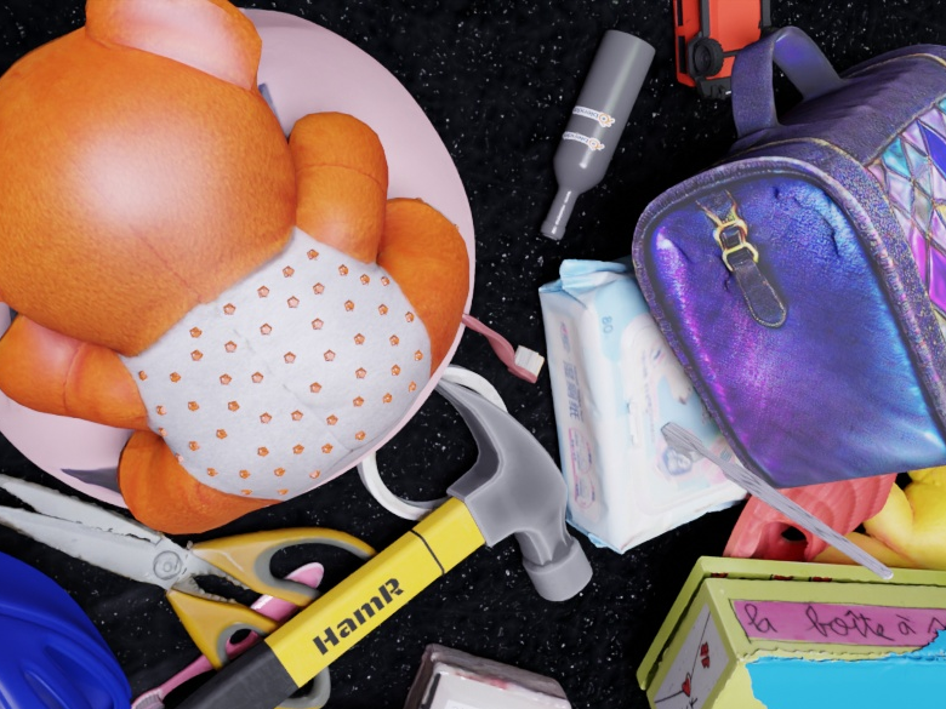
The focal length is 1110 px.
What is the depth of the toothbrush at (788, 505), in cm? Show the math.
Opposite edges: (662, 427), (892, 574)
Actual span across the view ~ 13.4 cm
Apparent span = sqrt((892 - 662)**2 + (574 - 427)**2) = 273 px
Distance from the camera = focal length * actual span / apparent span = 1110 * 13.4 / 273 = 54.5 cm
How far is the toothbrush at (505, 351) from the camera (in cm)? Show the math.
Opposite edges: (462, 322), (542, 367)
Actual span across the view ~ 4.7 cm
Apparent span = sqrt((542 - 462)**2 + (367 - 322)**2) = 92 px
Distance from the camera = focal length * actual span / apparent span = 1110 * 4.7 / 92 = 56.7 cm
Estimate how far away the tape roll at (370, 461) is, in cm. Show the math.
Opposite edges: (491, 383), (380, 505)
Actual span across the view ~ 9.5 cm
Apparent span = sqrt((491 - 380)**2 + (505 - 383)**2) = 165 px
Distance from the camera = focal length * actual span / apparent span = 1110 * 9.5 / 165 = 63.9 cm
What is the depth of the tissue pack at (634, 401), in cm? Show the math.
Opposite edges: (561, 264), (674, 529)
Actual span across the view ~ 17.0 cm
Apparent span = sqrt((674 - 561)**2 + (529 - 264)**2) = 288 px
Distance from the camera = focal length * actual span / apparent span = 1110 * 17.0 / 288 = 65.5 cm
